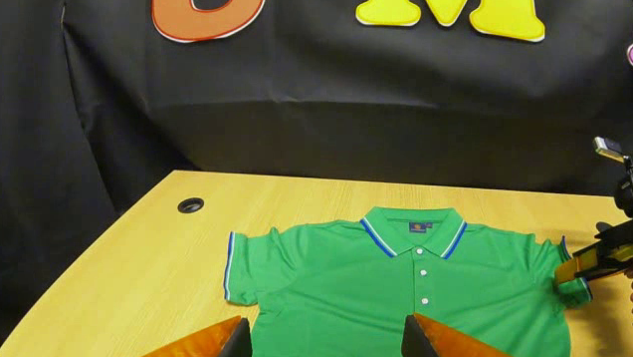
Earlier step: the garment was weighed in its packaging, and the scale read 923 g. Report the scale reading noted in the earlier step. The scale read 923 g.
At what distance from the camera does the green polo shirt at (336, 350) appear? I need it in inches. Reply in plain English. The range from the camera to the green polo shirt at (336, 350) is 11.1 inches.
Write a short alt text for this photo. A short-sleeved green polo shirt lies spread out on a light wooden table in front of a black cloth backdrop, with robot grippers in view.
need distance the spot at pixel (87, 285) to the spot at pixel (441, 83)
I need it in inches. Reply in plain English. The spot at pixel (441, 83) lies at a distance from the spot at pixel (87, 285) of about 26.7 inches.
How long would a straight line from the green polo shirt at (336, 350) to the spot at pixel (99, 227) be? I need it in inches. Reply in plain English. Measured point to point, the green polo shirt at (336, 350) and the spot at pixel (99, 227) are 28.4 inches apart.
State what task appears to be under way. Robot arms seem to be handling a shirt laid out on a table, possibly to fold it.
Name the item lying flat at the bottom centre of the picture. A green polo shirt
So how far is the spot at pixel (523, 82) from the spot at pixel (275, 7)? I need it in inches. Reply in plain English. The real-world distance between the spot at pixel (523, 82) and the spot at pixel (275, 7) is approximately 18.0 inches.
